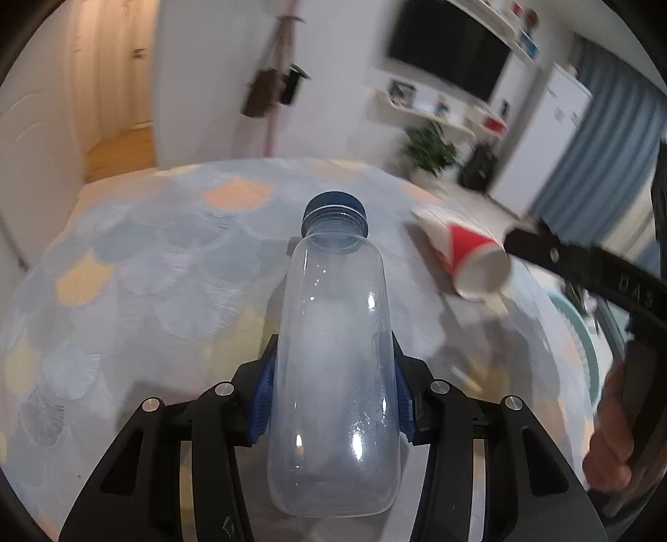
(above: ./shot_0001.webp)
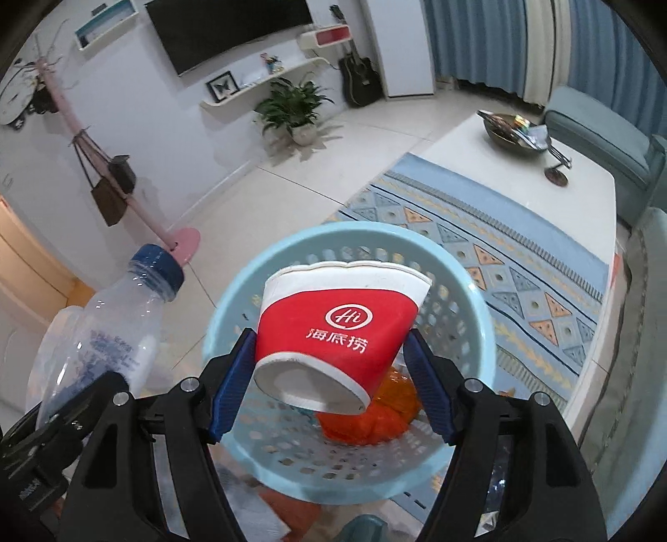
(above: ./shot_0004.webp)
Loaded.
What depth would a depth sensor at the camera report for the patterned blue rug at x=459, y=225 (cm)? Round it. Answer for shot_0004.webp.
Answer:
Depth: 53 centimetres.
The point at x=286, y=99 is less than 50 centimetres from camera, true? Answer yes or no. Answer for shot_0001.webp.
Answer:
no
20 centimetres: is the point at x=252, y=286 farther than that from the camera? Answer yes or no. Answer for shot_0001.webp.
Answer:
no
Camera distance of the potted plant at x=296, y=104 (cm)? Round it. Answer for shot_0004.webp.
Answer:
The camera is 139 centimetres from the potted plant at x=296, y=104.
